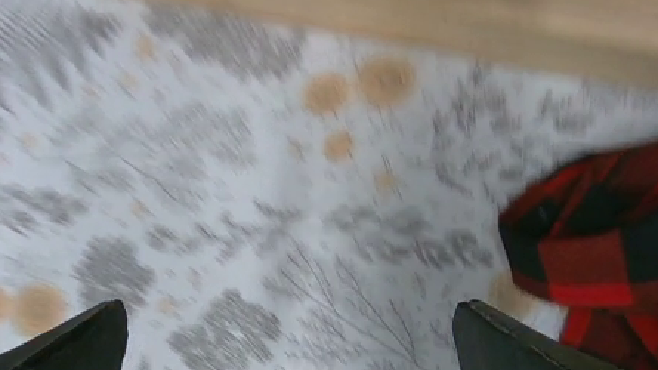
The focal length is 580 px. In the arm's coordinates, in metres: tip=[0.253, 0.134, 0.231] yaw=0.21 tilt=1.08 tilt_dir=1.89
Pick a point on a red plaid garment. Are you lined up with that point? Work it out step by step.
Red plaid garment: at (657, 256)
Where the gripper would land if it went straight down: (365, 328)
Offset right in the picture ≈ 0.145 m
Offset up in the picture ≈ 0.031 m
Picture right, in the arm's axes = (cos(yaw), sin(yaw)) = (cos(0.21), sin(0.21)) = (0.978, 0.208)
Picture up, in the arm's axes = (-sin(yaw), cos(yaw)) = (-0.208, 0.978)
Move = offset right · picture right + offset up · picture up = 0.145 · (0.978, 0.208) + 0.031 · (-0.208, 0.978) = (0.135, 0.060) m
Goal = tip + move = (0.253, 0.134) + (0.135, 0.060) = (0.388, 0.194) m
Length of the move = √(0.135² + 0.060²) = 0.148 m
Lined up (within 0.02 m)? 0.148 ≥ 0.02, so no
